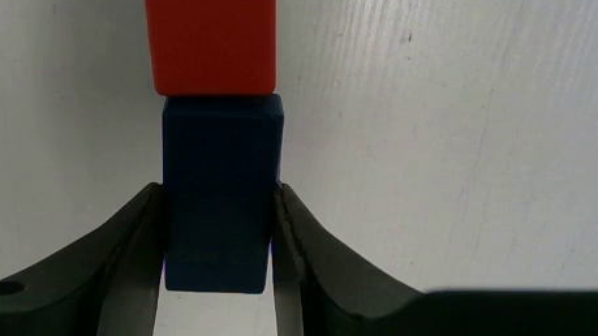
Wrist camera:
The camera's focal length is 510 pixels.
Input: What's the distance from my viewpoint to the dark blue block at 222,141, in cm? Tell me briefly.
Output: Close to 12.8 cm.
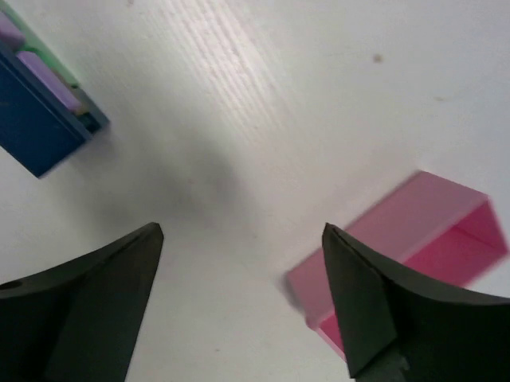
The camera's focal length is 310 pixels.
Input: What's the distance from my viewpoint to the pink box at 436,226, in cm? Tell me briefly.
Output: Close to 23.9 cm.
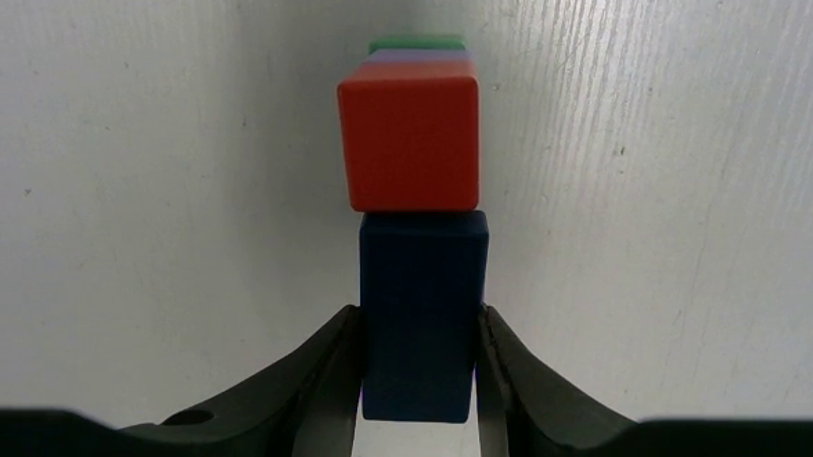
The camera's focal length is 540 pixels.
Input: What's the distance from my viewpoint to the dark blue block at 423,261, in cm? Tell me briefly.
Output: Close to 12.8 cm.
